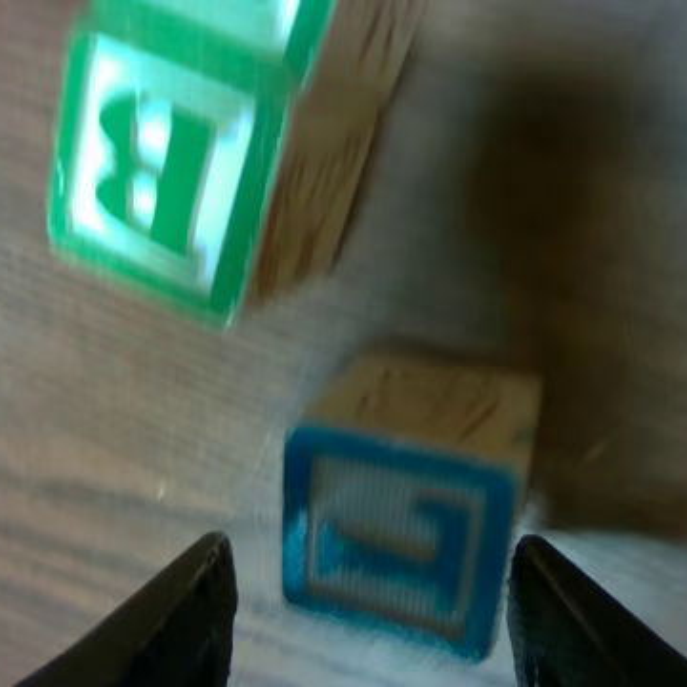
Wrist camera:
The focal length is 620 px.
The Euclidean distance from the gripper fingertips to the cube near x=409, y=445 is 3.0 centimetres.
